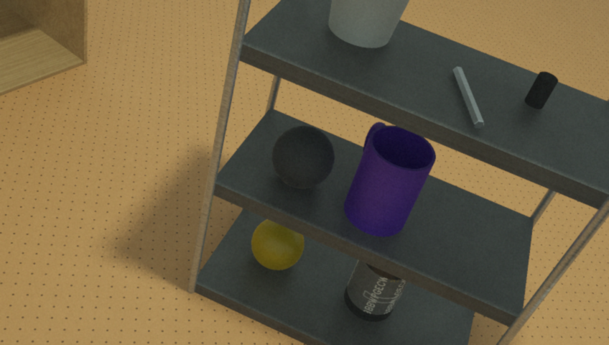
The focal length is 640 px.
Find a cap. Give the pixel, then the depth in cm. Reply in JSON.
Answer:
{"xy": [541, 90], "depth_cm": 58.0}

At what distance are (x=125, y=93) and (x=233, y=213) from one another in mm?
303

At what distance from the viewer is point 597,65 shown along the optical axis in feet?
5.057

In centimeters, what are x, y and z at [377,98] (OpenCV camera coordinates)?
(6.2, -6.2, 54.3)

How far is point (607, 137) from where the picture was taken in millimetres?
584

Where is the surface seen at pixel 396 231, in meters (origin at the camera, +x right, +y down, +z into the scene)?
(0.097, 0.062, 0.670)

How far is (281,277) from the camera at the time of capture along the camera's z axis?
0.813 metres

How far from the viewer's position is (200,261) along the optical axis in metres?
0.746

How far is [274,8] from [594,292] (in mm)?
660

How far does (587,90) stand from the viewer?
1.431 meters

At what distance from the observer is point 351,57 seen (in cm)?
58.3

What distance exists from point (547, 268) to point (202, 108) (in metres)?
0.599

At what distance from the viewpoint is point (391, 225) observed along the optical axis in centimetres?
65.5

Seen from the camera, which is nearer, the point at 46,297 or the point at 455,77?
the point at 455,77

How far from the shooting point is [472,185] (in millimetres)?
1075

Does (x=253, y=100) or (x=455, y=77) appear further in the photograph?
(x=253, y=100)

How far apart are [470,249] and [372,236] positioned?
11.0 centimetres

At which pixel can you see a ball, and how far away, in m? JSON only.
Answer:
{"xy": [276, 246], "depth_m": 0.775}

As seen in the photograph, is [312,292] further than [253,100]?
No
